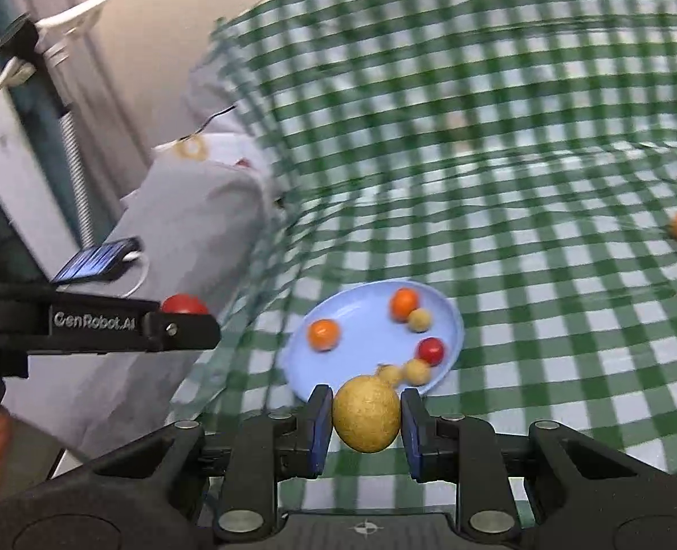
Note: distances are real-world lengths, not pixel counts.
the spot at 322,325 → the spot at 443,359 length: 15 centimeters
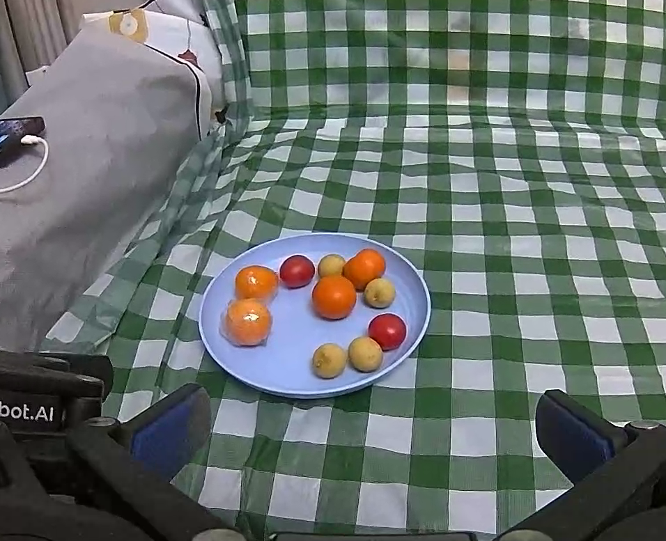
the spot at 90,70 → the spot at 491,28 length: 55 centimeters
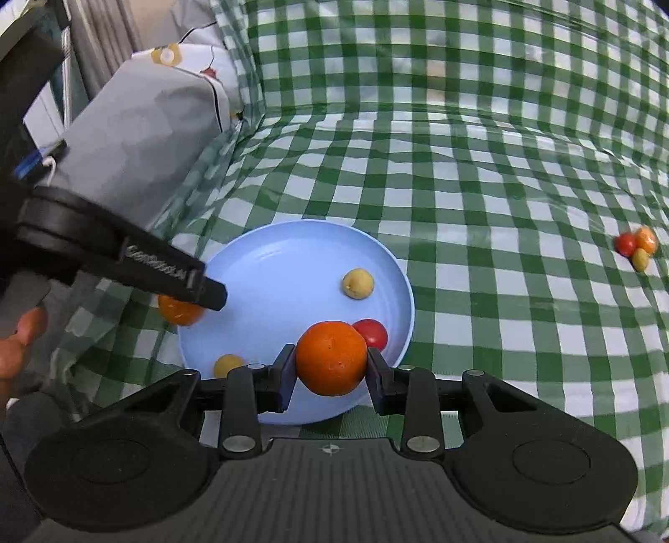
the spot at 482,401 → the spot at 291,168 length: 37 centimeters
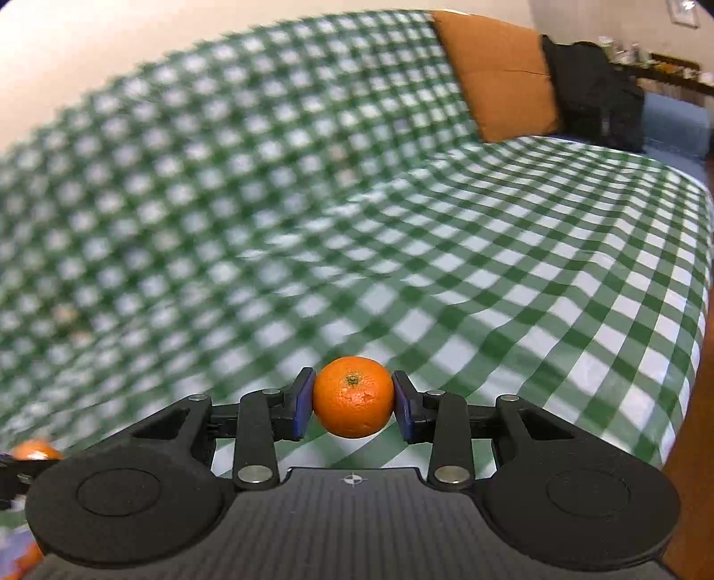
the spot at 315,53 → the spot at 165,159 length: 37 centimeters
